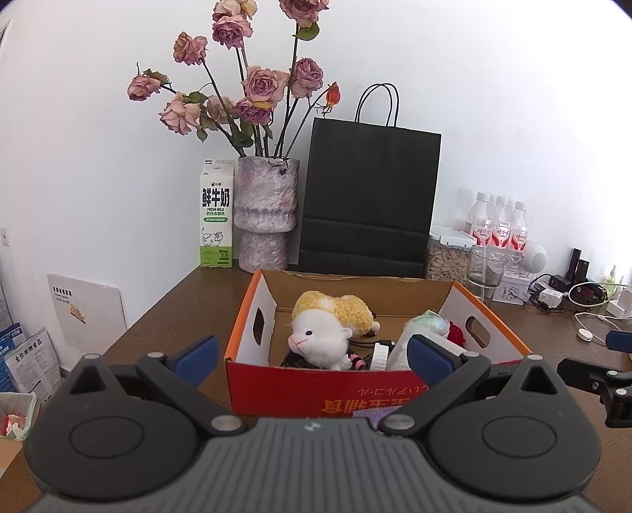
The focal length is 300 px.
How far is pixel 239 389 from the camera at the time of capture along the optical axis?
241 millimetres

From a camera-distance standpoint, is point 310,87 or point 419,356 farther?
point 310,87

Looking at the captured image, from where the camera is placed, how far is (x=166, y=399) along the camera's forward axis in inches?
2.66

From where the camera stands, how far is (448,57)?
518 millimetres

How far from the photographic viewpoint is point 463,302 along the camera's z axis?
41.7cm

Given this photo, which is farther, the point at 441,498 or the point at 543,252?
the point at 543,252

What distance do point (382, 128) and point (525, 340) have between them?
47.2 cm

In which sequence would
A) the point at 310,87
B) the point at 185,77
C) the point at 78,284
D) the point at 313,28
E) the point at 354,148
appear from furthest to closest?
1. the point at 78,284
2. the point at 185,77
3. the point at 354,148
4. the point at 310,87
5. the point at 313,28

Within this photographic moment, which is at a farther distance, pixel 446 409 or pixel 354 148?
pixel 354 148

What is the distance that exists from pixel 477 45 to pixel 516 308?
0.64m

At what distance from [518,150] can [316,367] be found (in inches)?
27.56

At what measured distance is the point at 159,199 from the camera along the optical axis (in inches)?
26.61

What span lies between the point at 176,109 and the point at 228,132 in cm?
16.0

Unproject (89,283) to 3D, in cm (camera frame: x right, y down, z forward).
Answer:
(-74.6, 6.5, 77.6)

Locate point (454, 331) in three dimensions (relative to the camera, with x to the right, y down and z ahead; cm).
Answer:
(19.7, 9.4, 37.4)

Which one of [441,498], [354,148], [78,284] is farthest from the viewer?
[78,284]

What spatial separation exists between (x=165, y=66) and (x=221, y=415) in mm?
819

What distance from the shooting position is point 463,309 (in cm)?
41.5

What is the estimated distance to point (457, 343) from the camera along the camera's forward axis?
0.36 m

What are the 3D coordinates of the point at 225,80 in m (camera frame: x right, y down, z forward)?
(-0.206, -0.430, 0.572)

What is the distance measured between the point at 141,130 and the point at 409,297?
2.444 ft

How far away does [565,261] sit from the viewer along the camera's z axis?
649mm

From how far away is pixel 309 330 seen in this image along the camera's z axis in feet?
0.99
